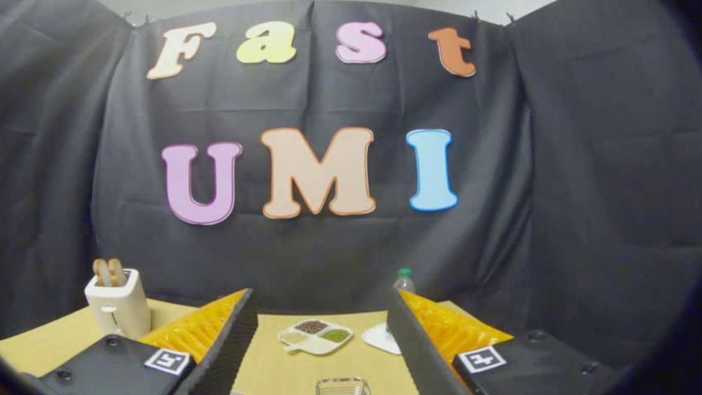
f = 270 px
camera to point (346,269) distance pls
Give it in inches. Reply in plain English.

From the lens, point (346,269) is about 35.0 inches away.

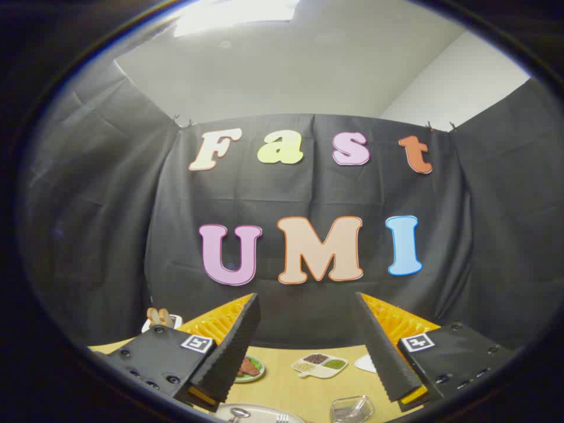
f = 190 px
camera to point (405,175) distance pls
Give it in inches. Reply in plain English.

From the lens, point (405,175) is about 32.8 inches away.

